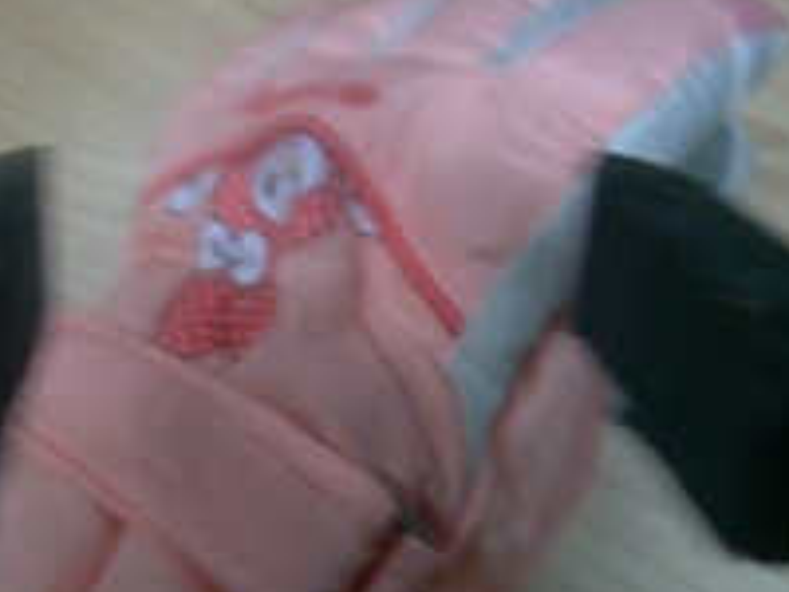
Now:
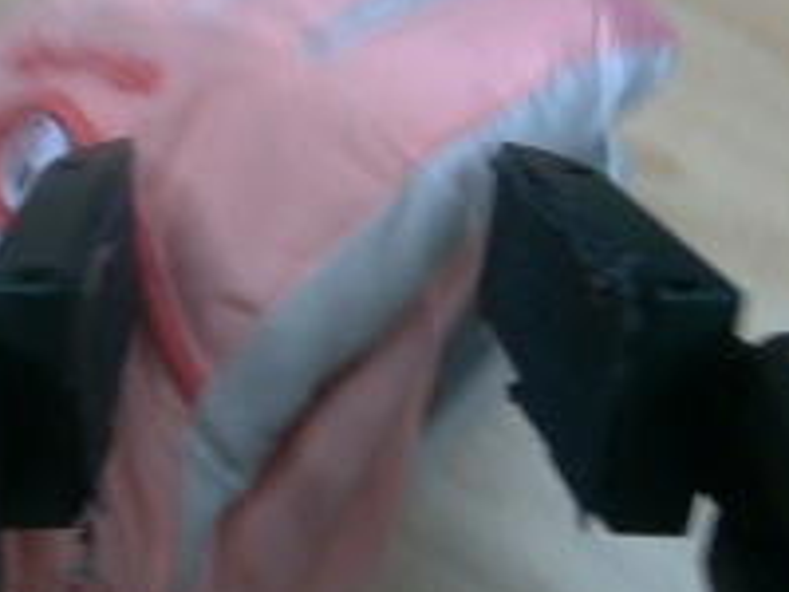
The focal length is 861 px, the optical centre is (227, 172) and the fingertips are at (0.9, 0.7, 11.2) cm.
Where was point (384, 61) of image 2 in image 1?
[556, 65]
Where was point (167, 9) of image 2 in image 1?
[361, 47]
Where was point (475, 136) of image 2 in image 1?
[645, 114]
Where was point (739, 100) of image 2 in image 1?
out of view
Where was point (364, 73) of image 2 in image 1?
[543, 76]
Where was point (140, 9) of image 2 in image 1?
[337, 50]
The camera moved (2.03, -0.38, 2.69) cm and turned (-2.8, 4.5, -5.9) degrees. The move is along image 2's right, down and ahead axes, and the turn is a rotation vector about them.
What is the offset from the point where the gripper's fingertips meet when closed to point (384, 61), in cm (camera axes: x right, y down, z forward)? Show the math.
Match in image 1: (556, 65)
Lens distortion: small
Without the rotation = (556, 65) rotated by (2.8, -4.5, 5.9) degrees = (494, 56)
Parallax in x = 494 - 384 = 110 px
Pixels from centre = 494 - 227 = 267 px
Depth = (focal length * move right - pixels from centre * move ahead) / parallax = (861 * 2.03 - 267 * 2.69) / 110 = (1747.83 - 718.23) / 110 = 1029.6 / 110 = 9.4 cm
Right of the camera = (x - centre x) * depth / focal length = (384 - 227) * 9.4 / 861 = 1.7 cm
Down from the camera = (y - centre y) * depth / focal length = (61 - 172) * 9.4 / 861 = -1.2 cm
From the fingertips = (right, down, depth) - fingertips = (1.7, -1.2, 9.4) - (0.9, 0.7, 11.2) = (0.8, -1.9, -1.8) cm
Between the fingers? no
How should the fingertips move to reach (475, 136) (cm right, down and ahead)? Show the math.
Match in image 1: (645, 114)
Lens distortion: small
Without the rotation = (645, 114) rotated by (2.8, -4.5, 5.9) degrees = (571, 113)
Parallax in x = 571 - 475 = 96 px
Pixels from centre = 571 - 227 = 344 px
Depth = (focal length * move right - pixels from centre * move ahead) / parallax = (861 * 2.03 - 344 * 2.69) / 96 = (1747.83 - 925.36) / 96 = 822.47 / 96 = 8.6 cm
Right of the camera = (x - centre x) * depth / focal length = (475 - 227) * 8.6 / 861 = 2.5 cm
Down from the camera = (y - centre y) * depth / focal length = (136 - 172) * 8.6 / 861 = -0.4 cm
From the fingertips = (right, down, depth) - fingertips = (2.5, -0.4, 8.6) - (0.9, 0.7, 11.2) = (1.6, -1.1, -2.6) cm
Between the fingers? maybe
